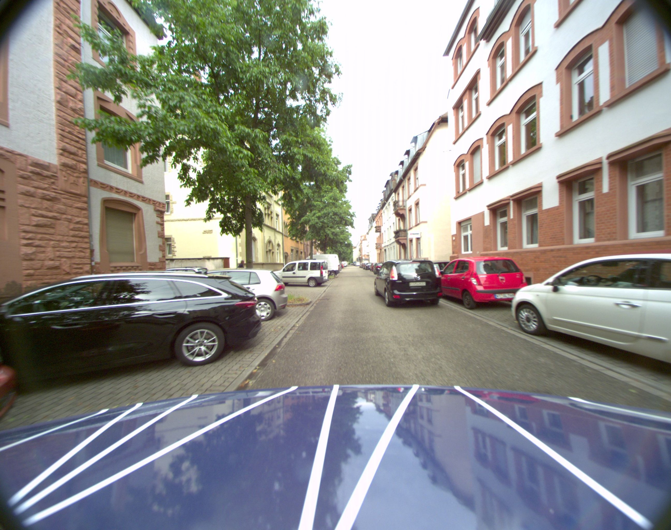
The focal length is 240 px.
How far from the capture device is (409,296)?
22.3ft

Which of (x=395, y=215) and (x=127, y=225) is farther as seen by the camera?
(x=395, y=215)

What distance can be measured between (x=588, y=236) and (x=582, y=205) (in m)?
1.03

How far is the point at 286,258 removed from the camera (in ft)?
103

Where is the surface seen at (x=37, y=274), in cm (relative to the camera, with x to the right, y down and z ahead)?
(-768, 19, 605)

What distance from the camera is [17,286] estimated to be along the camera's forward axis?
5.68 m

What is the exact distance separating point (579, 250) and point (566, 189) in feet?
6.46

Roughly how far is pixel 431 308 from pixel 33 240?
11.3 m

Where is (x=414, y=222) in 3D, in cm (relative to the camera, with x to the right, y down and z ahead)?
(793, -462, 2406)

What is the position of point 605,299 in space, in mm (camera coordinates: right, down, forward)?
(3618, 434, 3173)

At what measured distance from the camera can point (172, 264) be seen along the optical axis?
15666 millimetres

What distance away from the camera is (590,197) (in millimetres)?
6802

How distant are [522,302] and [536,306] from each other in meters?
0.36

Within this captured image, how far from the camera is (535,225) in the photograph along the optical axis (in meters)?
9.25

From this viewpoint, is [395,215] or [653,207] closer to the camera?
[653,207]

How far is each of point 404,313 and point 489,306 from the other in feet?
7.55

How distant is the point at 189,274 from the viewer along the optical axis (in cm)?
1361

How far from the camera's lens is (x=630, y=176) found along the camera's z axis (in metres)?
5.80

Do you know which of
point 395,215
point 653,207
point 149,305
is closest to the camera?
point 149,305

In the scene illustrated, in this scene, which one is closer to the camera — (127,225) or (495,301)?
(495,301)

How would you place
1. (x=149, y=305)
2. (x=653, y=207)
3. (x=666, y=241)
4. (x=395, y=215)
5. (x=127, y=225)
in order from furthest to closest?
(x=395, y=215) > (x=127, y=225) > (x=653, y=207) > (x=666, y=241) > (x=149, y=305)

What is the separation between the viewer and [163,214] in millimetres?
10449

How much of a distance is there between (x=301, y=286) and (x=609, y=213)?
14739 mm
